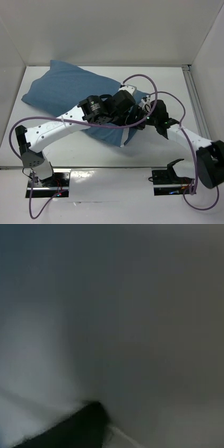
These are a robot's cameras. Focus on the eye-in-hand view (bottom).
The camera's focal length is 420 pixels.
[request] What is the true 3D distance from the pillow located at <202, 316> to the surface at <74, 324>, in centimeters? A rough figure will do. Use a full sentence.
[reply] In the real scene, the pillow located at <202, 316> and the surface at <74, 324> are separated by 4 cm, point to point.
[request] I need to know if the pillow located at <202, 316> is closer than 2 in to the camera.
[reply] no
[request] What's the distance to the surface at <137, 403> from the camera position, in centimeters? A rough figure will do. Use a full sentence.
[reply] The surface at <137, 403> lies at roughly 15 cm from the camera.
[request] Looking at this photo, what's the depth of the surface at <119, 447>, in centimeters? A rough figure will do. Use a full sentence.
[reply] Seen from the camera, the surface at <119, 447> lies at a depth of 15 cm.
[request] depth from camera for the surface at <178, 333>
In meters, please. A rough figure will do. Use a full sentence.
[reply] In camera coordinates, the surface at <178, 333> has a depth of 0.13 m.
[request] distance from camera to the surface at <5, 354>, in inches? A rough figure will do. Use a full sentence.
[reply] From the viewpoint of this photo, the surface at <5, 354> is 6 in away.
